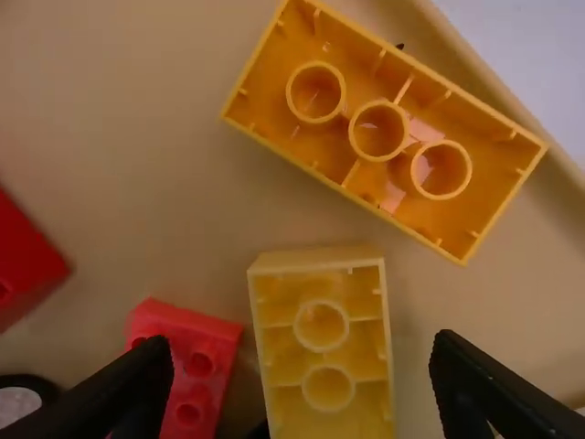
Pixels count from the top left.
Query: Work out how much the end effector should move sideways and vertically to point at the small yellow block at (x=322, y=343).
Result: 0 cm to the right, 1 cm up
